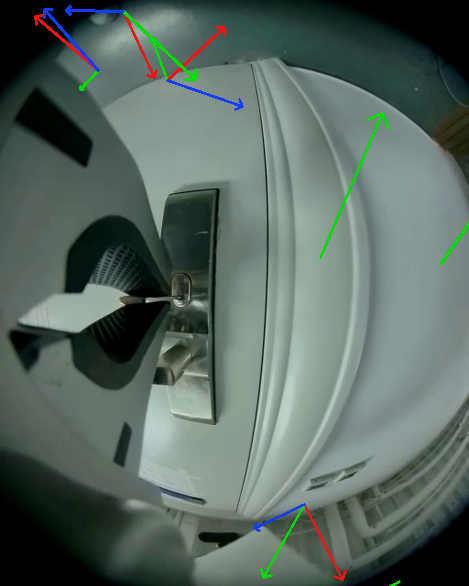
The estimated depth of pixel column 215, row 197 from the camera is 139 millimeters.
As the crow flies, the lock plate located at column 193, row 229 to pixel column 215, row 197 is 46 millimeters.
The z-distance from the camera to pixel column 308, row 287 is 136 millimeters.
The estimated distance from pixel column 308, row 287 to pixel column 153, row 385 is 256 millimeters.
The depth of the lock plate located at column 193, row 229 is 141 millimeters.
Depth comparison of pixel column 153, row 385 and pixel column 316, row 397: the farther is pixel column 153, row 385.
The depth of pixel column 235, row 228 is 147 millimeters.
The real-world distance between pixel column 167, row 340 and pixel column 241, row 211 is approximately 175 millimeters.
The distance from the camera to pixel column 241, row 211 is 144 millimeters.
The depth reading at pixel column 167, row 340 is 151 millimeters.
